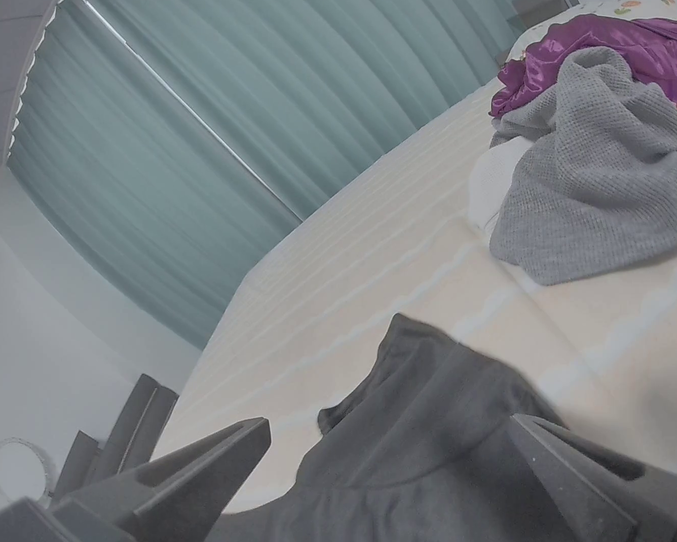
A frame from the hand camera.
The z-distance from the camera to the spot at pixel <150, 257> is 1801 millimetres.
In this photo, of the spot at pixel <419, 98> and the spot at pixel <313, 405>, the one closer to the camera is the spot at pixel <313, 405>.
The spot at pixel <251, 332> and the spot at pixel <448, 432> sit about 529 millimetres from each other.
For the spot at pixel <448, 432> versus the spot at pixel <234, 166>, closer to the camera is the spot at pixel <448, 432>.
